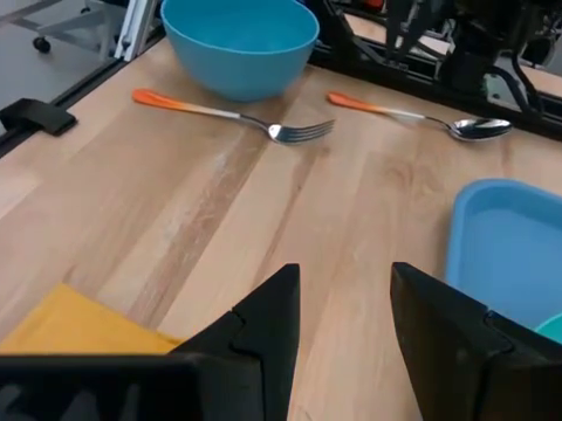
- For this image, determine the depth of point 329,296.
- Seen from the camera, point 329,296 lies at a depth of 10.4 inches.
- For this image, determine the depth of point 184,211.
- Seen from the camera, point 184,211 lies at a depth of 11.8 inches.
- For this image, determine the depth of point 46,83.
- Seen from the camera, point 46,83 lies at a depth of 67.5 inches.
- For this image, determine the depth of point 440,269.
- Seen from the camera, point 440,269 lies at a depth of 11.4 inches.
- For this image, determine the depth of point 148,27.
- Seen from the camera, point 148,27 lies at a depth of 17.0 inches.
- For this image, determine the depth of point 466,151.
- Seen from the camera, point 466,151 lies at a depth of 15.4 inches.
